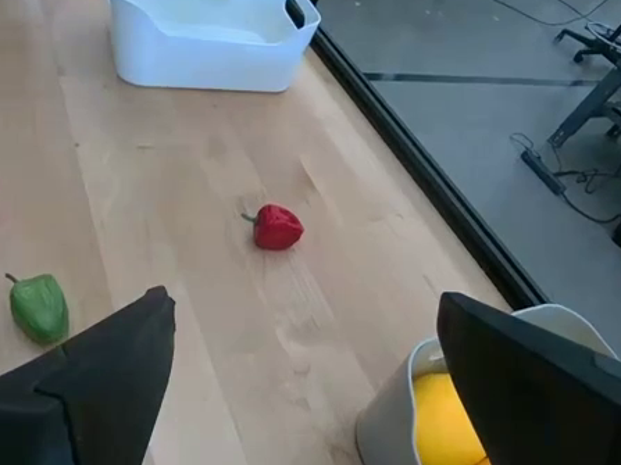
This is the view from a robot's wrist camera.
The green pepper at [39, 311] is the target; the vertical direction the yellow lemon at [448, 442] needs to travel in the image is up.
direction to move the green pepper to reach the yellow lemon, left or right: right
